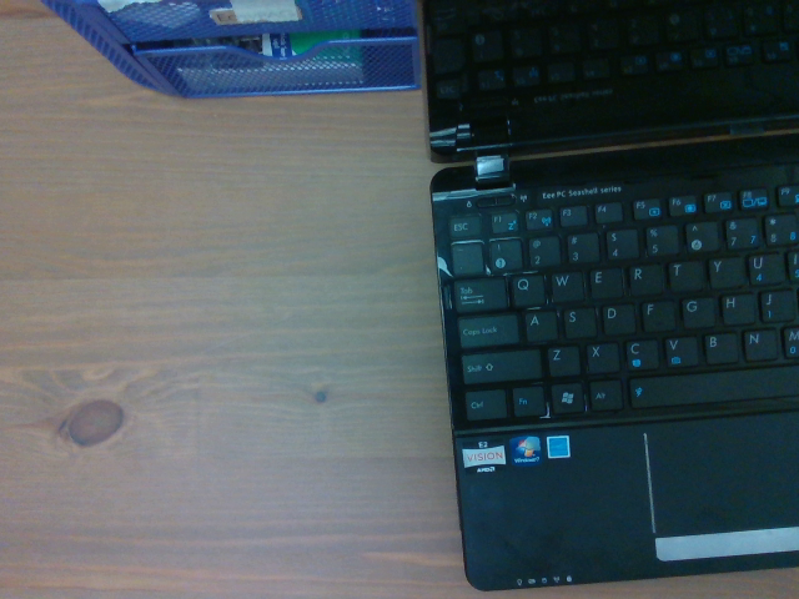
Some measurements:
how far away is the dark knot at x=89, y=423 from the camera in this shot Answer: 14.2 inches
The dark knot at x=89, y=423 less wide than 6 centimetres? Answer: yes
